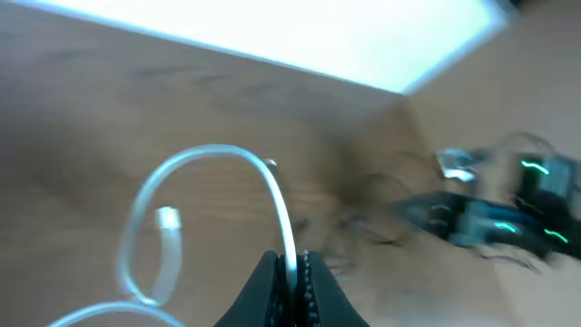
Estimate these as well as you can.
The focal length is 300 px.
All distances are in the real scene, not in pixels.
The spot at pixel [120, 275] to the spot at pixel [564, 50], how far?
approximately 109.1 cm

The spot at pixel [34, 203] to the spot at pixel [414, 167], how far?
approximately 85.3 cm

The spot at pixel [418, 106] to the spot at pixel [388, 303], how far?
approximately 72.2 cm

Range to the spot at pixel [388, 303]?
approximately 54.9 cm

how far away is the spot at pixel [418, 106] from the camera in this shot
approximately 103.7 cm

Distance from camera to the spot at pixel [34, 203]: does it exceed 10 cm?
yes

